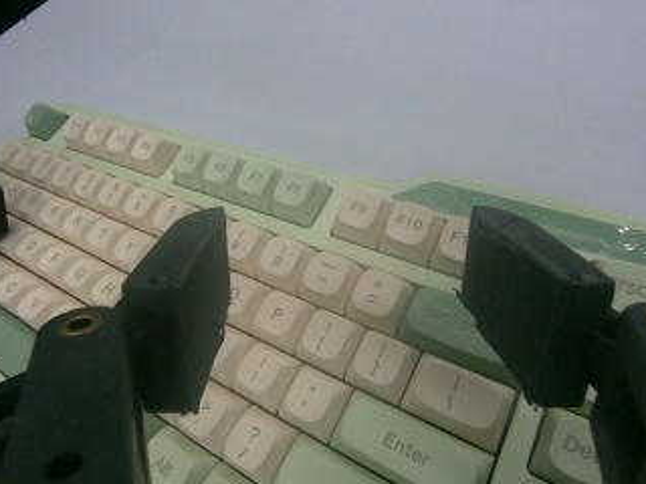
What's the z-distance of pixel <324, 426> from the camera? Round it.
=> Around 13 cm.
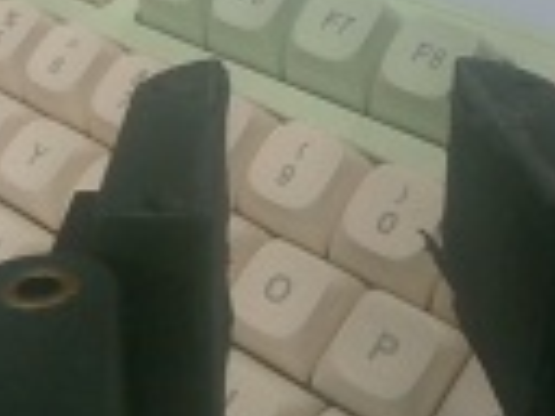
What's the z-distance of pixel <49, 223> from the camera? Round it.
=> Around 17 cm.
